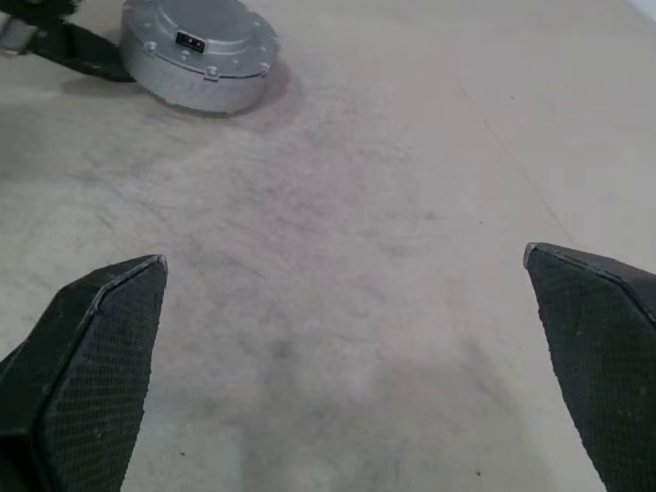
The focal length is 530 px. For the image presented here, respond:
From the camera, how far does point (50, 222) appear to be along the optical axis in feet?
0.730

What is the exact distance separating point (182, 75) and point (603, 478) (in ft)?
0.843

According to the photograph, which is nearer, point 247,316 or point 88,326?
point 88,326

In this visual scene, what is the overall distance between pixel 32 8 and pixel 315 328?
0.619 feet

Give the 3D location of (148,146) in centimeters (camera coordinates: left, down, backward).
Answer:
(9.3, -5.2, -26.9)

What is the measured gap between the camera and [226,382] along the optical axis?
19.6 centimetres

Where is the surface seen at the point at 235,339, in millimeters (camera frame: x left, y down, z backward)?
(37, 37, -209)

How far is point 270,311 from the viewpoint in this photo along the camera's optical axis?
222 mm

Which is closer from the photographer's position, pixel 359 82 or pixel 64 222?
pixel 64 222

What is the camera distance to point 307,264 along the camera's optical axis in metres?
0.244

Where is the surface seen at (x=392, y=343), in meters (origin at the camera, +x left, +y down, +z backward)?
(-0.027, 0.041, -0.227)

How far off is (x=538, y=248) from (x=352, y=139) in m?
0.226

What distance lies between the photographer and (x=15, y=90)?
0.889 feet

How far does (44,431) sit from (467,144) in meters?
0.322

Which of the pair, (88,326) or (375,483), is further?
(375,483)

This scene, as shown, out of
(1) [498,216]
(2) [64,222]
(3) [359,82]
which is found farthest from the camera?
(3) [359,82]

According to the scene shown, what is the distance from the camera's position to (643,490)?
0.071 m

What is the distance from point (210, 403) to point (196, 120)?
0.166 metres

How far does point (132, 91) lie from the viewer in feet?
0.965

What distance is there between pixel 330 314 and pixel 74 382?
168mm

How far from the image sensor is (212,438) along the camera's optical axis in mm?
182

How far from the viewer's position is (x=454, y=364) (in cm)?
22.7

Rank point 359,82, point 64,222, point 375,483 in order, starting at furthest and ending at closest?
point 359,82
point 64,222
point 375,483
